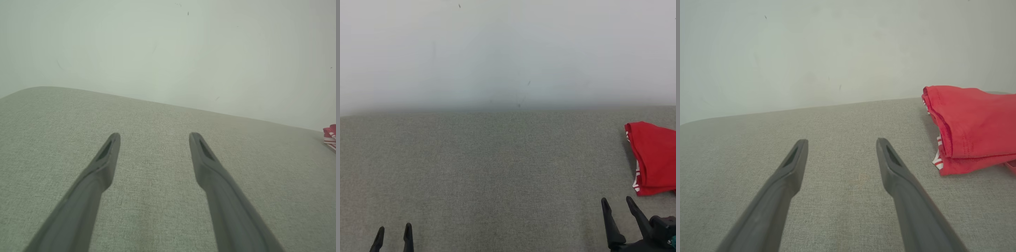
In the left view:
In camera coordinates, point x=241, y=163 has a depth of 29.9 centimetres.
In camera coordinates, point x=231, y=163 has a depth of 29.0 centimetres.
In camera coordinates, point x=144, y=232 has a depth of 17.4 centimetres.
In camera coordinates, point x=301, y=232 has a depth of 21.6 centimetres.
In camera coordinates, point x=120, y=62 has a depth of 58.4 centimetres.
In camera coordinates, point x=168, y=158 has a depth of 26.8 centimetres.
